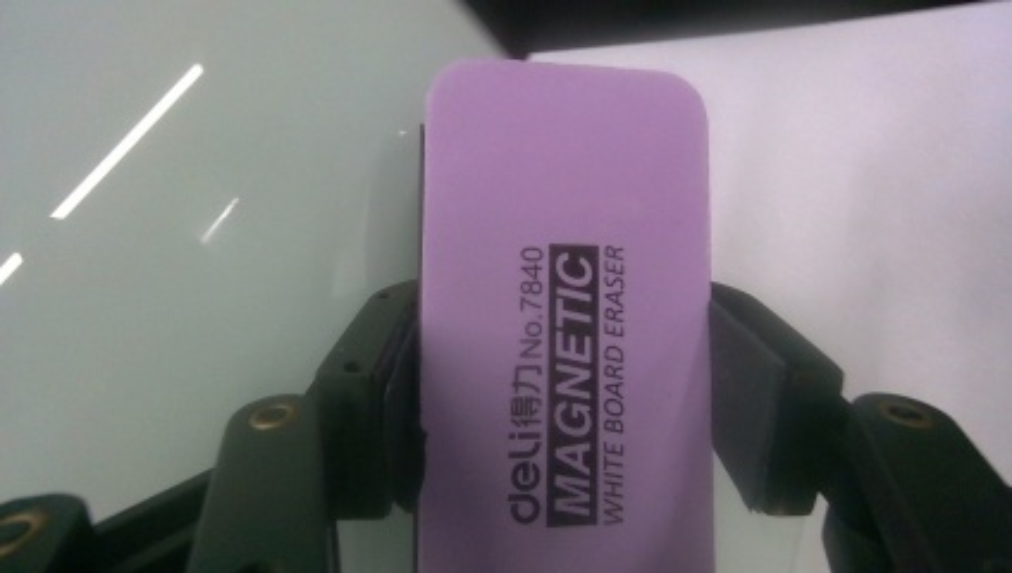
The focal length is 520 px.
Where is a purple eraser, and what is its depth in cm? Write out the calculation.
Location: (566, 488)
Edges: (421, 317), (705, 317)
Size in pixels = 705 - 421 = 284 px
Physical size ~ 4.4 cm
Depth = focal length * physical size / size in pixels = 520 * 4.4 / 284 = 8.1 cm
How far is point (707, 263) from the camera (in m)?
0.082
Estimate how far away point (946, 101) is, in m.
0.288
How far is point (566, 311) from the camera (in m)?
0.078
